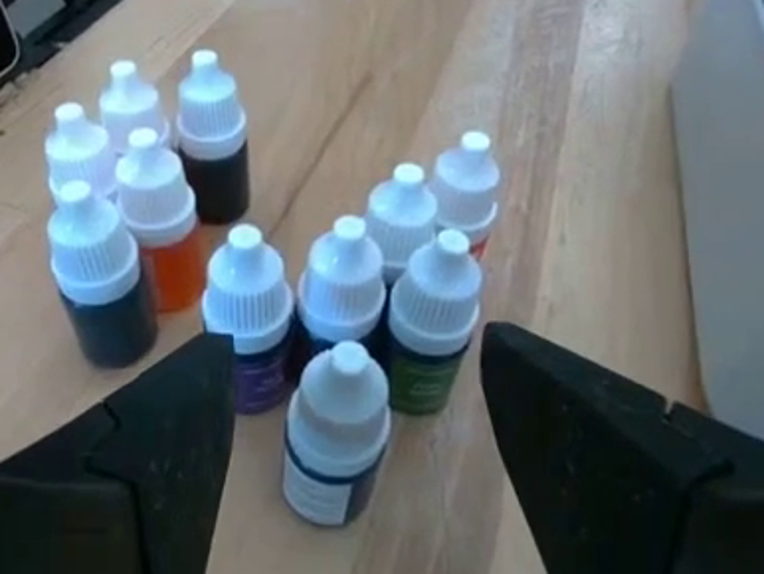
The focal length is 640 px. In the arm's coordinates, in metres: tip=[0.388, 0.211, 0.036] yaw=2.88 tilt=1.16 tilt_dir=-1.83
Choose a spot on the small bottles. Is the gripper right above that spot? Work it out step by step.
Small bottles: at (256, 282)
Where the gripper would land: (349, 454)
Error right in the image ≈ -0.019 m
Error up in the image ≈ 0.012 m
Image right, in the arm's axes = (cos(yaw), sin(yaw)) = (cos(2.88), sin(2.88)) = (-0.966, 0.259)
Image up, in the arm's axes = (-sin(yaw), cos(yaw)) = (-0.259, -0.966)
Move = error right · image right + error up · image up = -0.019 · (-0.966, 0.259) + 0.012 · (-0.259, -0.966) = (0.015, -0.017) m
Goal = tip + move = (0.388, 0.211) + (0.015, -0.017) = (0.403, 0.194) m
Distance to move = √(0.015² + (-0.017)²) = 0.023 m
Lined up (within 0.02 m)? 0.023 ≥ 0.02, so no
